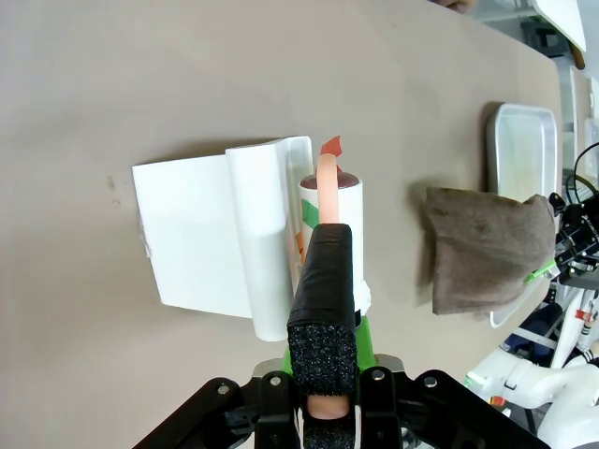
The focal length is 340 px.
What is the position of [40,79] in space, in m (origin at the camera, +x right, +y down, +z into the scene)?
(-0.173, -0.101, 0.164)

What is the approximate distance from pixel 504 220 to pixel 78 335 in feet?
1.263

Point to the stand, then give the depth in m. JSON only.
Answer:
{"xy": [211, 234], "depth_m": 0.198}

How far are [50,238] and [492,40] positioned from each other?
59.3cm

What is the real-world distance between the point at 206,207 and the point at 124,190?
6.9cm

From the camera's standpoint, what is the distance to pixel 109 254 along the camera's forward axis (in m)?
0.214

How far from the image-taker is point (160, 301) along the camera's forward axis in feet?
0.784

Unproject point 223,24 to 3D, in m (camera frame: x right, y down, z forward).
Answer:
(-0.058, -0.155, 0.222)

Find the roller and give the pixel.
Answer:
(360, 234)

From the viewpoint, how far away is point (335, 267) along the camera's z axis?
11.8 centimetres

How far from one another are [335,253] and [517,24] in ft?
10.661

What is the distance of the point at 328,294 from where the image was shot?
103mm

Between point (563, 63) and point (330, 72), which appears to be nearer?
point (330, 72)

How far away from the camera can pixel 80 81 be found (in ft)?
0.591

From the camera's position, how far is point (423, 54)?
1.090 ft

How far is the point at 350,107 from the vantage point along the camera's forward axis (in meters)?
0.295

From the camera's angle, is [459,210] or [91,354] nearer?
[91,354]

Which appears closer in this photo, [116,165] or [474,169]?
[116,165]

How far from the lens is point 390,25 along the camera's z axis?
30.2 cm
